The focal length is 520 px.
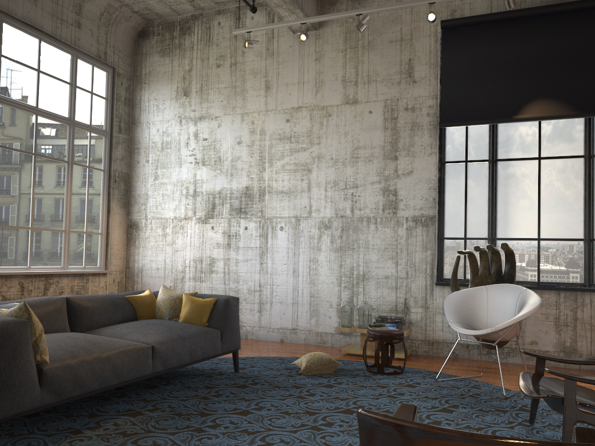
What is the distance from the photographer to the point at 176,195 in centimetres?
850

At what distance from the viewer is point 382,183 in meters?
7.22

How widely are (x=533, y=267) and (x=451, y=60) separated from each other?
2937mm

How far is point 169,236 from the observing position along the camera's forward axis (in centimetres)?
852

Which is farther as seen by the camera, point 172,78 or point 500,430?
point 172,78

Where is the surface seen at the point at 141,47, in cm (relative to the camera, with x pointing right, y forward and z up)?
(-270, 892, 332)

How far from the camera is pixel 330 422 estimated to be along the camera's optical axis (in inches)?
154

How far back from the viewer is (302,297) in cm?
760

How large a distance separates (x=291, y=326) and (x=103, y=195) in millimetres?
3761

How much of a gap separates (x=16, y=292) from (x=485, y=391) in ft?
19.5

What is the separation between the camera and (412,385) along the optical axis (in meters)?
5.16

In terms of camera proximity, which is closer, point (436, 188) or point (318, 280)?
point (436, 188)

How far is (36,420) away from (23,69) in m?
5.21

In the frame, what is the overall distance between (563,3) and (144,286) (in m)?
7.29

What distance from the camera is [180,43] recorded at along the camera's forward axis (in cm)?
861

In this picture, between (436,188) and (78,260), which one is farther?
(78,260)

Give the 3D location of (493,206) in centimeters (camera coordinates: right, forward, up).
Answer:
(256, 673, 43)

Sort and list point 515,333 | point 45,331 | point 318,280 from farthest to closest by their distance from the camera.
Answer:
point 318,280 → point 515,333 → point 45,331

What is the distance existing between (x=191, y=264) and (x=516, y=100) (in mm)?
5316

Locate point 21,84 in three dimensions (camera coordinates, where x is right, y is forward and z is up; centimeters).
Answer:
(-375, 699, 211)

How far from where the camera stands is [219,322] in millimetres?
5249

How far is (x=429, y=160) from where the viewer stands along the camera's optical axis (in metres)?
6.99

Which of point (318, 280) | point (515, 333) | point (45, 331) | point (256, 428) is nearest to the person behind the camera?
point (256, 428)
